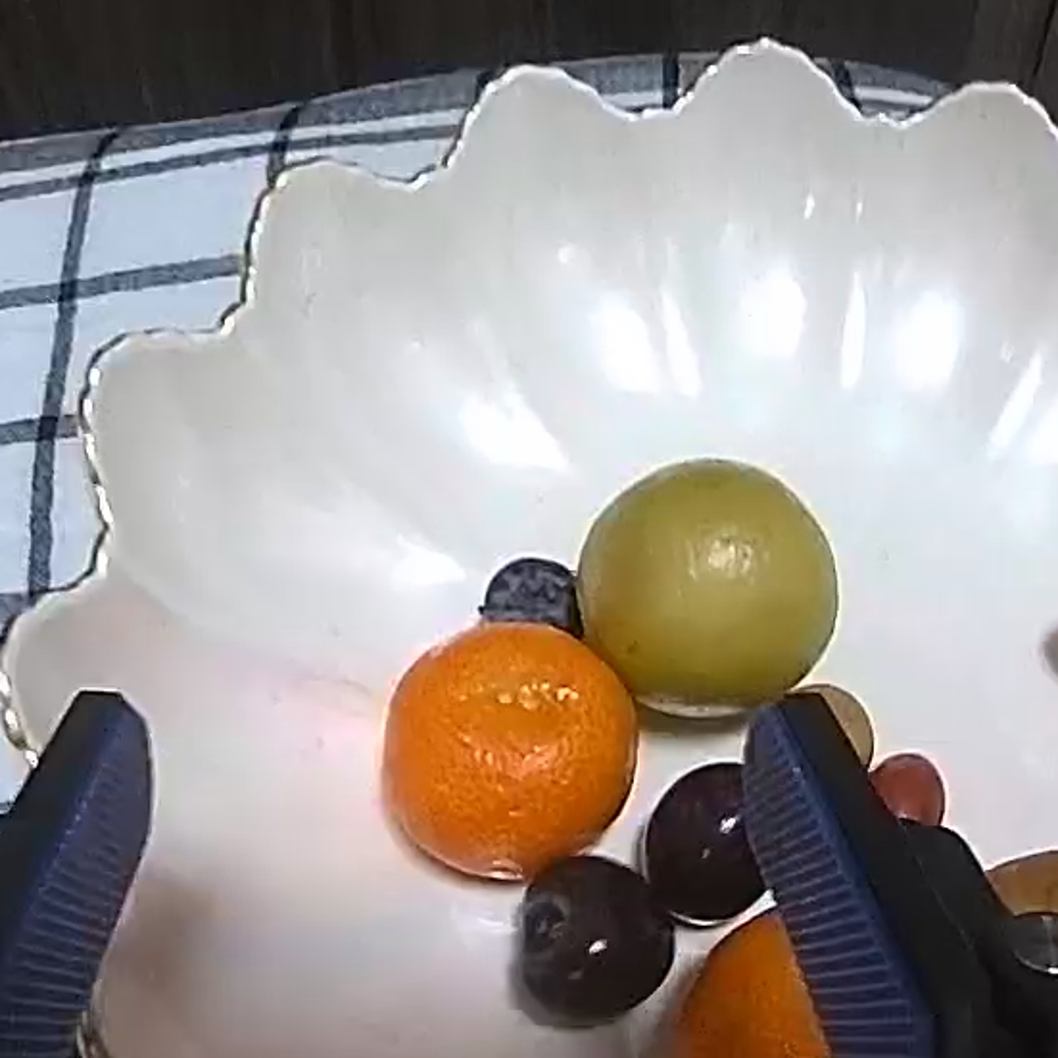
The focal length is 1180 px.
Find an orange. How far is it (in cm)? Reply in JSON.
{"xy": [509, 751], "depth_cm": 18.8}
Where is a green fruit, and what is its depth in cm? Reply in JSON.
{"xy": [709, 586], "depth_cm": 19.7}
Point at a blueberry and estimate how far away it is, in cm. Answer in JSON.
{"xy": [534, 594], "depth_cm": 23.1}
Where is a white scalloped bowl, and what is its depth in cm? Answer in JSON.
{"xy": [849, 298], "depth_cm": 27.8}
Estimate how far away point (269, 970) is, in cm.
17.1
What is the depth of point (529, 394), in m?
0.272
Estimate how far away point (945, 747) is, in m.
0.217
